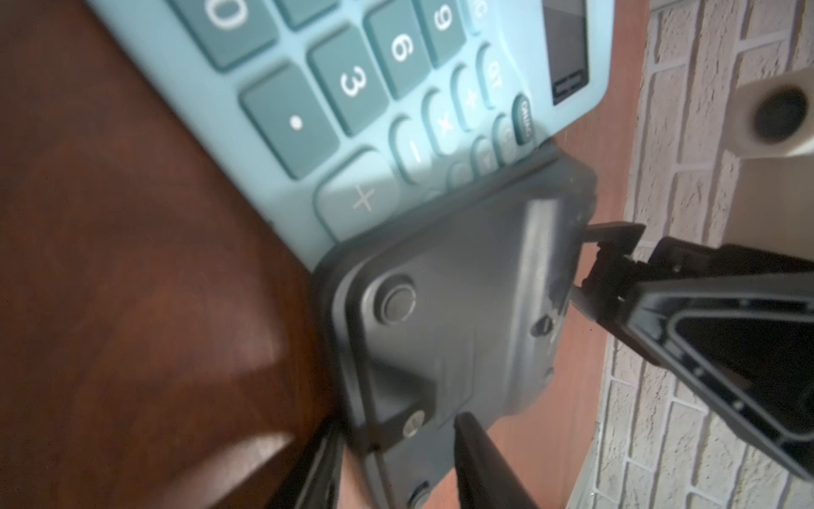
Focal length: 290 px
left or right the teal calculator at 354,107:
Left.
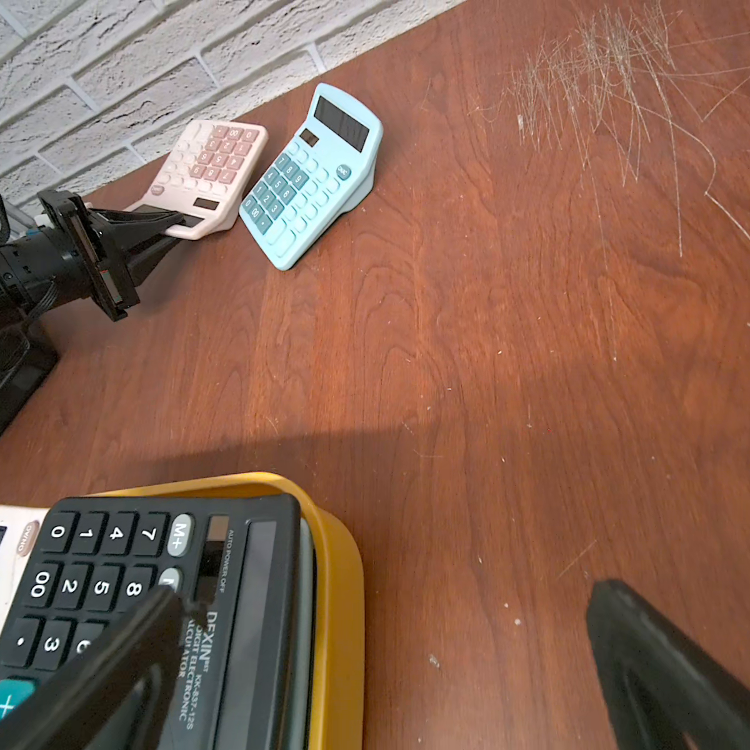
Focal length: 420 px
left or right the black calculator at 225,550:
Left.
